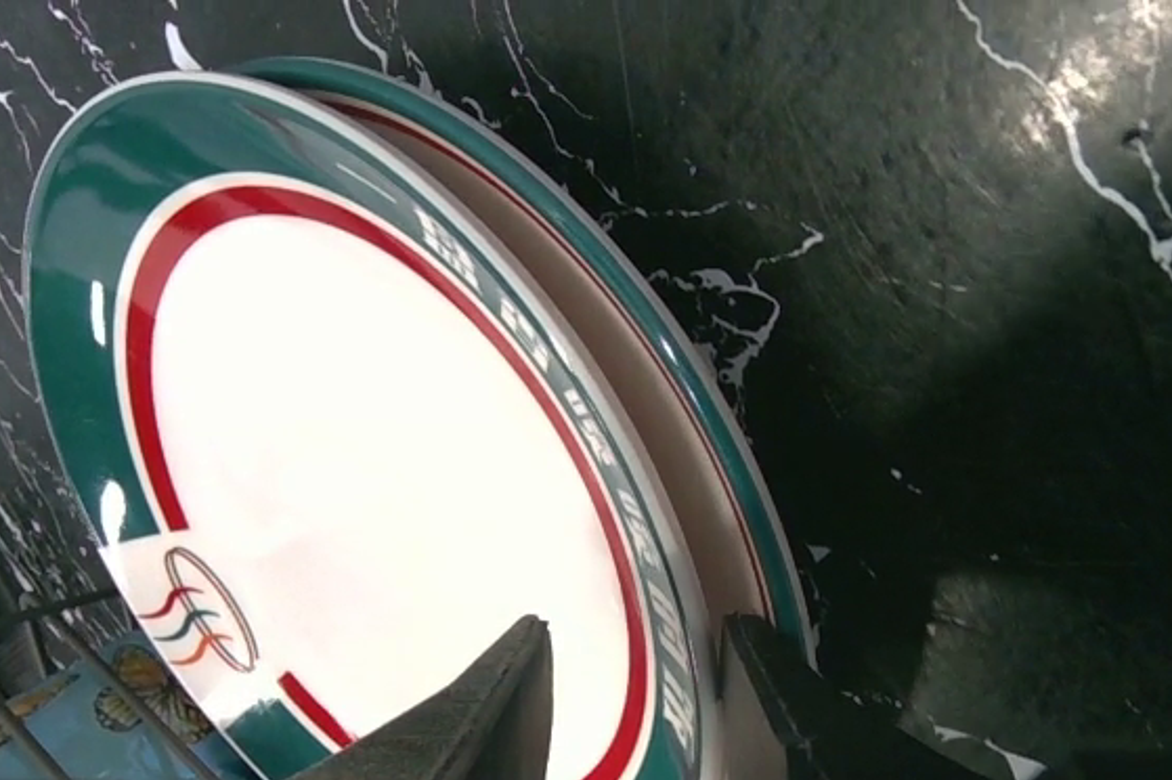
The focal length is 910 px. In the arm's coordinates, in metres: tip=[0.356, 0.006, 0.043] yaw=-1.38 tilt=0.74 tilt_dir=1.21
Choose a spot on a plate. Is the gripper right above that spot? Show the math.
Plate: pixel (355, 460)
Going straight down, the gripper lands at: (641, 590)
Error right in the picture ≈ -0.079 m
Error up in the picture ≈ 0.002 m
Picture right, in the arm's axes = (cos(yaw), sin(yaw)) = (cos(-1.38), sin(-1.38)) = (0.190, -0.982)
Picture up, in the arm's axes = (-sin(yaw), cos(yaw)) = (0.982, 0.190)
Move = error right · picture right + error up · picture up = -0.079 · (0.190, -0.982) + 0.002 · (0.982, 0.190) = (-0.013, 0.078) m
Goal = tip + move = (0.356, 0.006) + (-0.013, 0.078) = (0.343, 0.084) m
Length of the move = √((-0.013)² + 0.078²) = 0.079 m
Lined up (within 0.02 m)? 0.079 ≥ 0.02, so no
